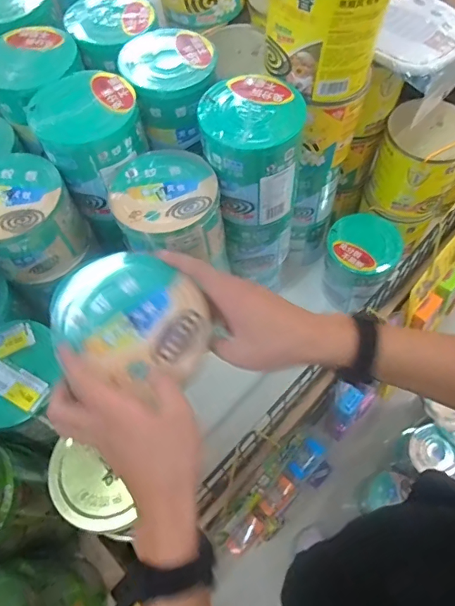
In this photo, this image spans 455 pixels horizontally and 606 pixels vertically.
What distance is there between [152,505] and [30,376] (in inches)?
11.73

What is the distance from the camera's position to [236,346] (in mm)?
404

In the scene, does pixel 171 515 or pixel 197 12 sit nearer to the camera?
pixel 171 515

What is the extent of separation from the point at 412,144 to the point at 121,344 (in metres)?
0.57

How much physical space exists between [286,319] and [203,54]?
406 mm

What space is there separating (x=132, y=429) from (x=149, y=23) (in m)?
0.58

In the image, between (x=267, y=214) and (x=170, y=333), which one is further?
(x=267, y=214)

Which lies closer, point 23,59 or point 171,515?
point 171,515

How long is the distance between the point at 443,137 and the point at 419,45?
6.09 inches

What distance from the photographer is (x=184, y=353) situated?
42.8 cm

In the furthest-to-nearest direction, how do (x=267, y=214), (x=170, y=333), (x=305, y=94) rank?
(x=267, y=214)
(x=305, y=94)
(x=170, y=333)

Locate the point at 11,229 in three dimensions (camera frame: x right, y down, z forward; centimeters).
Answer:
(-25.9, -9.0, 54.7)

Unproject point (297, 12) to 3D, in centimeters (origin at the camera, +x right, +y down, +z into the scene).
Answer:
(7.8, -32.3, 47.0)

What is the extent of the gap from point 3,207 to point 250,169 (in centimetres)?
30.9

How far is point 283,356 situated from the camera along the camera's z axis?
393 millimetres

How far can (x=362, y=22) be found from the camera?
0.47 m

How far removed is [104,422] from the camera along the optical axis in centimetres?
37.1

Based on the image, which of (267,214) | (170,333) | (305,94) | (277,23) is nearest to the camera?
(170,333)

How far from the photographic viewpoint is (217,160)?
54.7 cm

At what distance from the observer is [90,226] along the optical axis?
673 mm

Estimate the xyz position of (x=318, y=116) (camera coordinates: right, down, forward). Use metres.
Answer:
(0.125, -0.256, 0.589)

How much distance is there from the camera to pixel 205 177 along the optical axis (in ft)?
1.87

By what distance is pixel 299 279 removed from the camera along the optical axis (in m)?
1.03
